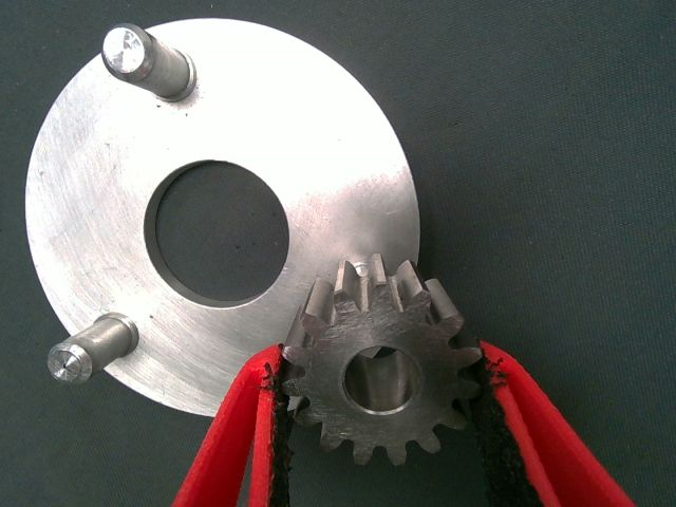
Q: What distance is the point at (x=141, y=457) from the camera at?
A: 16.6cm from the camera.
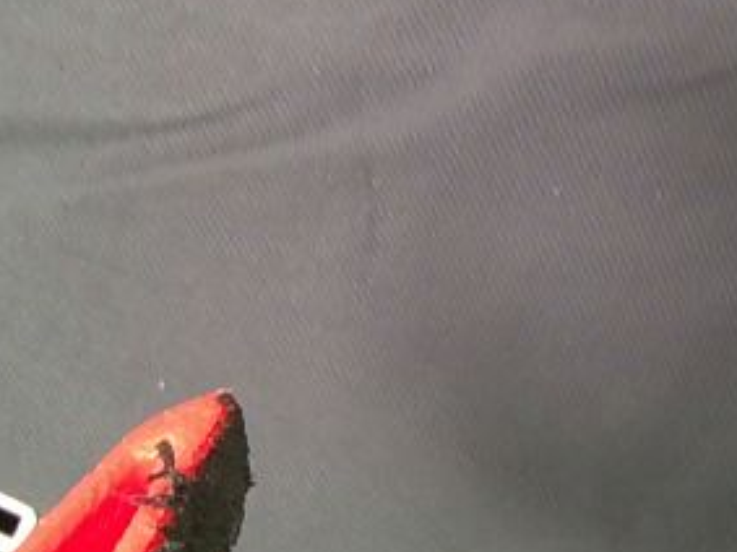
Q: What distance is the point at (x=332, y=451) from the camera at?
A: 18.5cm from the camera.
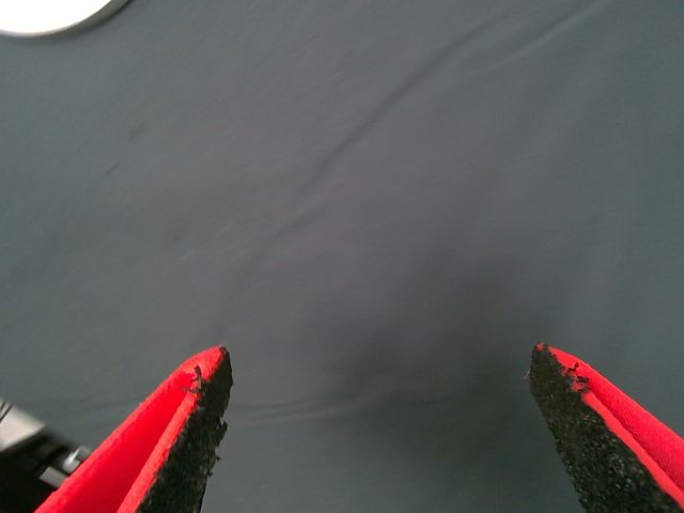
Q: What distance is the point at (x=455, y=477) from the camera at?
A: 21.4cm from the camera.
